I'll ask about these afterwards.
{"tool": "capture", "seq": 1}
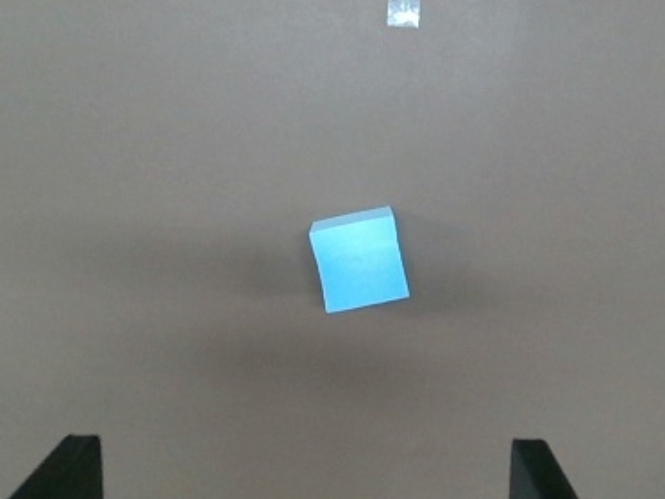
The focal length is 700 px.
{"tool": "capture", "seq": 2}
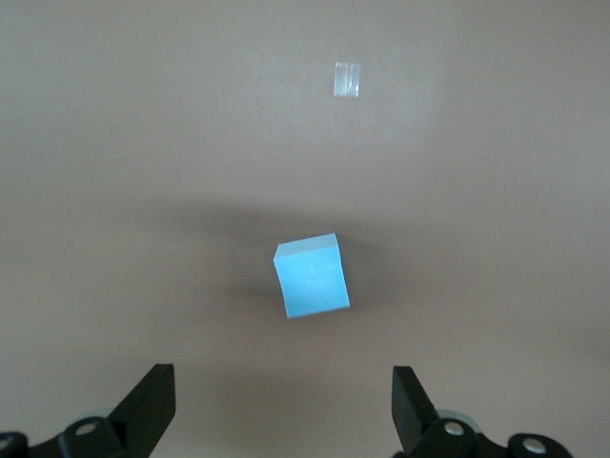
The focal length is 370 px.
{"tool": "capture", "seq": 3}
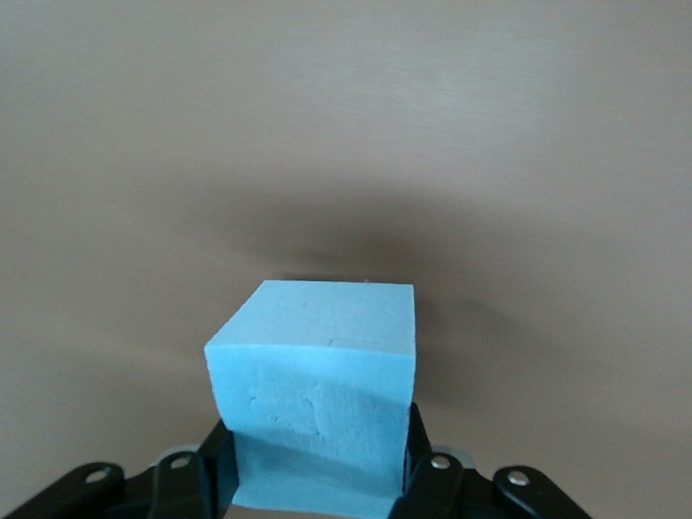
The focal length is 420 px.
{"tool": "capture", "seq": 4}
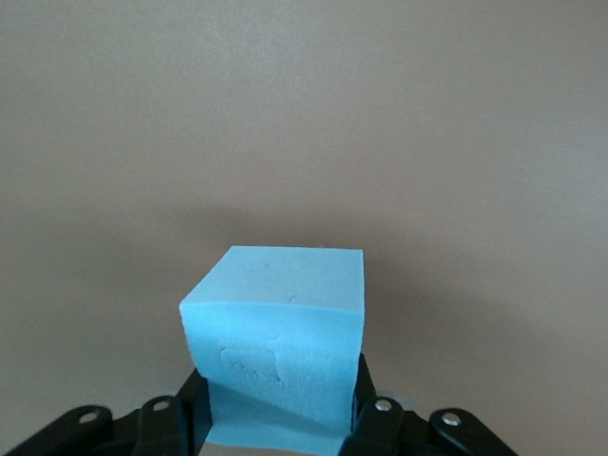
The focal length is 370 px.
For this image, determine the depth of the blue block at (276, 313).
12.4 centimetres
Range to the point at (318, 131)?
23.1 centimetres
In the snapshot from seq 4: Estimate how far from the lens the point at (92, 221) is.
24.7 centimetres
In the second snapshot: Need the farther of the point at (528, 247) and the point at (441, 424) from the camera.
the point at (528, 247)
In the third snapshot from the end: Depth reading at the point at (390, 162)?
37.7 centimetres
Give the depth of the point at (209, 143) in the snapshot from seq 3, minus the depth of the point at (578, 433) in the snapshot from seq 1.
-39.2 centimetres
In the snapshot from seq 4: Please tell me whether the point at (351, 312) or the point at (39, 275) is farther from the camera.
the point at (39, 275)
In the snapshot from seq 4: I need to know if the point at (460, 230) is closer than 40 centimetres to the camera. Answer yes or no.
yes
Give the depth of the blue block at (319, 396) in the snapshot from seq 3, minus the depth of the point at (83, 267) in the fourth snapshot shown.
-12.9 centimetres
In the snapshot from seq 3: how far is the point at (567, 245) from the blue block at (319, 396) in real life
12.6 centimetres
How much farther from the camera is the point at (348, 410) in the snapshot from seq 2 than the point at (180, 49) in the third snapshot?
27.0 centimetres
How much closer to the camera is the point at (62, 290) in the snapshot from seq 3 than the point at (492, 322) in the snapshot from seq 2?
20.5 centimetres
